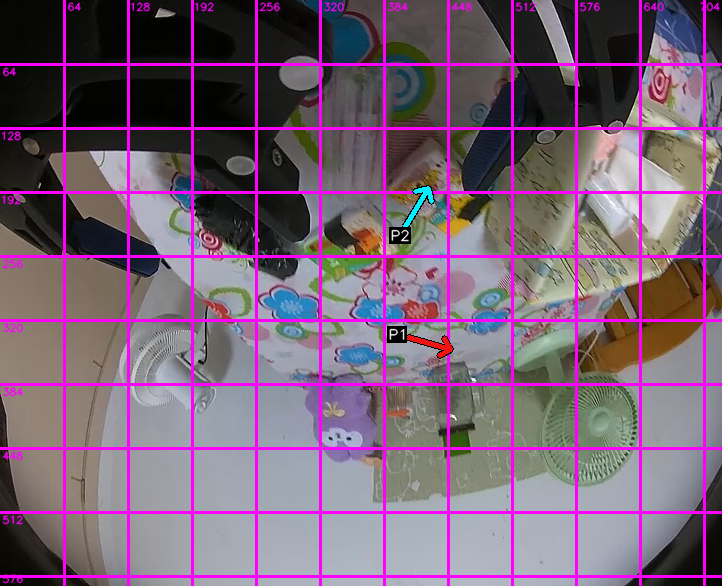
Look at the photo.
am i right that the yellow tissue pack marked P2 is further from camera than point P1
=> no
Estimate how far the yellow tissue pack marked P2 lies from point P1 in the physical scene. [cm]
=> 35 centimeters
